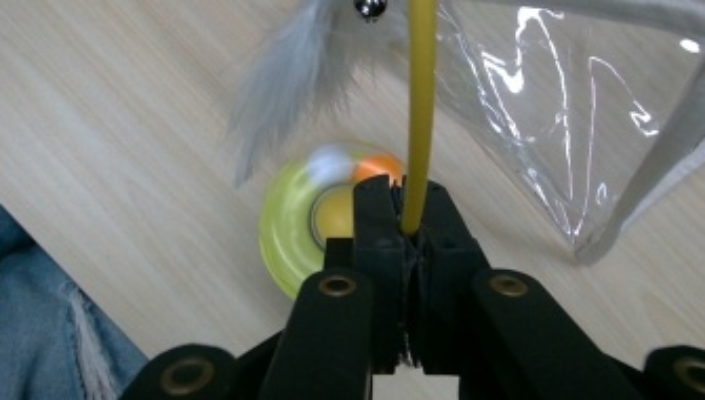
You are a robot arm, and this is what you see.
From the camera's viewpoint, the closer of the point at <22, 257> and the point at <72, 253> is the point at <72, 253>.
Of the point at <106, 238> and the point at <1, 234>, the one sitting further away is the point at <1, 234>.
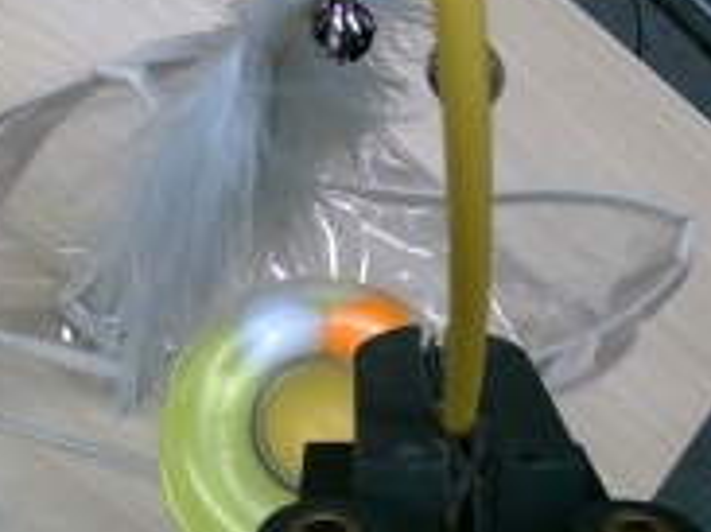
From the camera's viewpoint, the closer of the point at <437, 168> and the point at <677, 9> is the point at <437, 168>.
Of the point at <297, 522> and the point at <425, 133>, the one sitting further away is the point at <425, 133>.
